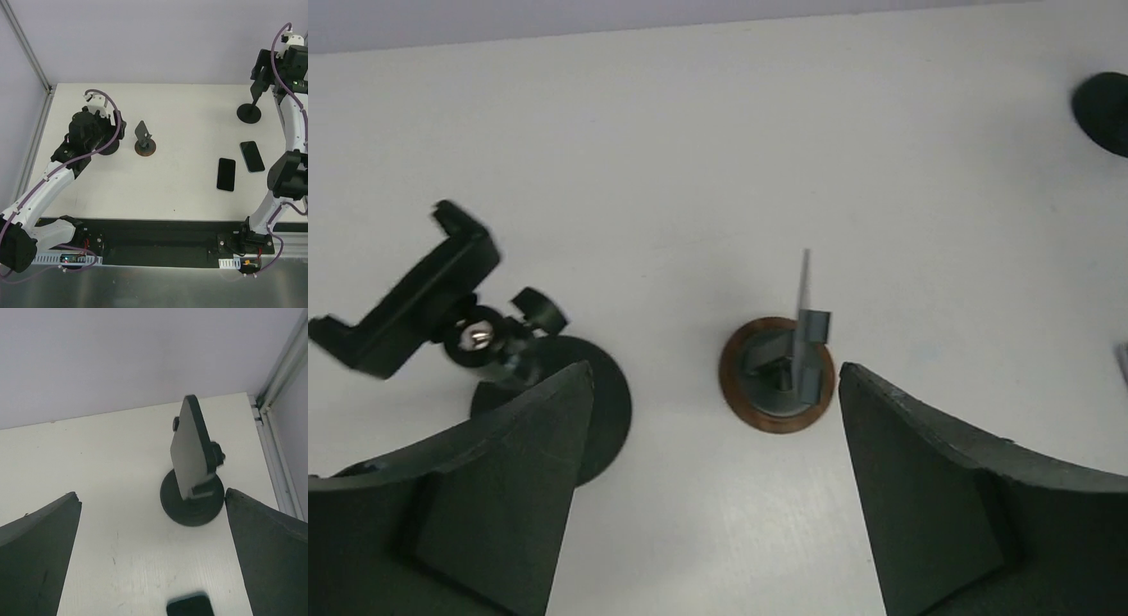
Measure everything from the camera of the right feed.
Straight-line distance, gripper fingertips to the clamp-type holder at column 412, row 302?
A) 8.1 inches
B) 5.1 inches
B
